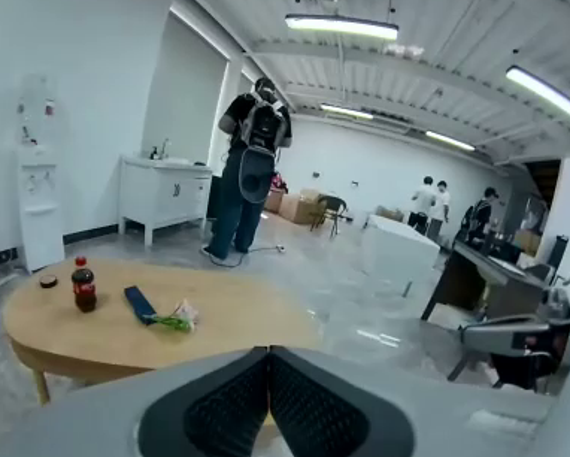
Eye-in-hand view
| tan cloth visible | no |
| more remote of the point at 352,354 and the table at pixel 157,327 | the point at 352,354 |
